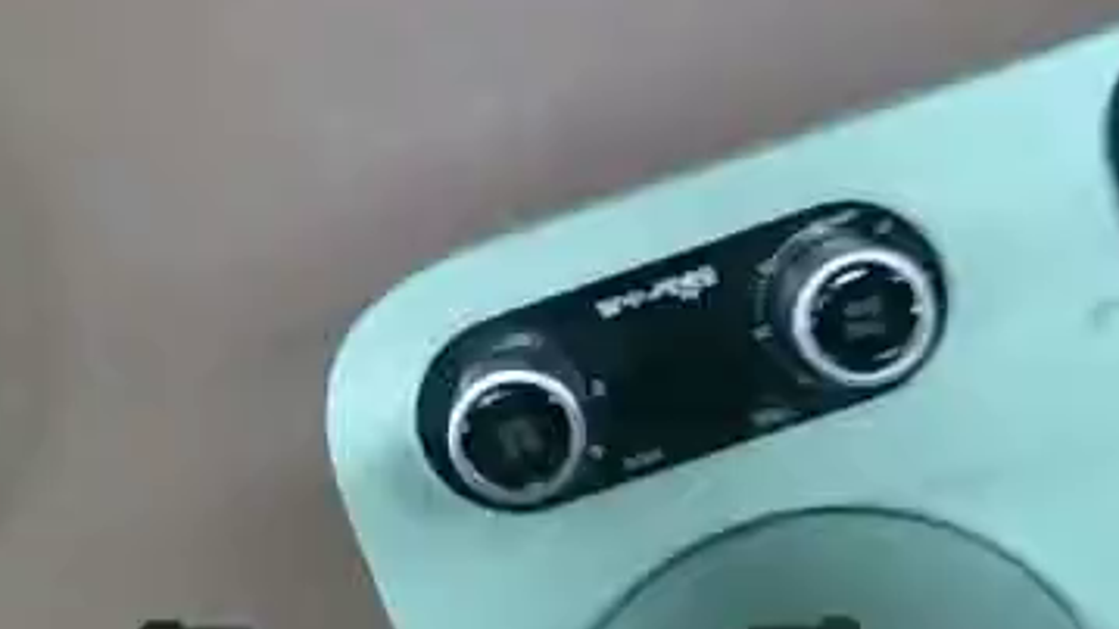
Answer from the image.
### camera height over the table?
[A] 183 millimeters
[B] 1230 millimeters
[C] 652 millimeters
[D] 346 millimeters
[D]

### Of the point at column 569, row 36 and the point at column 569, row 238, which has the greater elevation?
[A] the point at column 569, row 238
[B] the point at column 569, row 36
[A]

